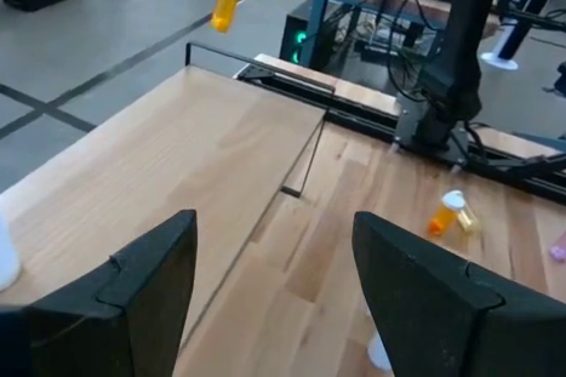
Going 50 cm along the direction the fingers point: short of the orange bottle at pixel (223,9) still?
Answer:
No
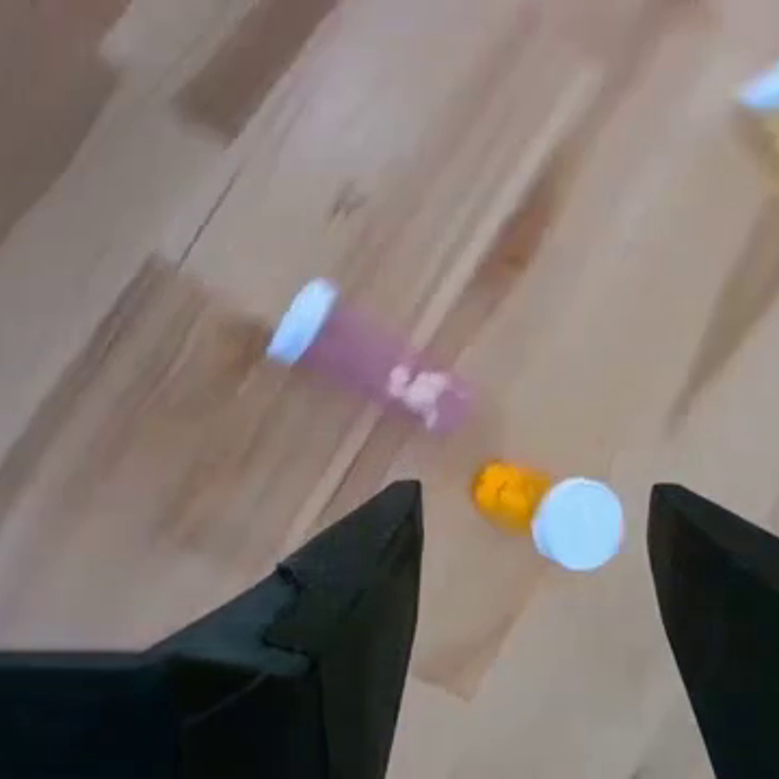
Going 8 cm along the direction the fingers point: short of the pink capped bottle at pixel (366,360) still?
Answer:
Yes
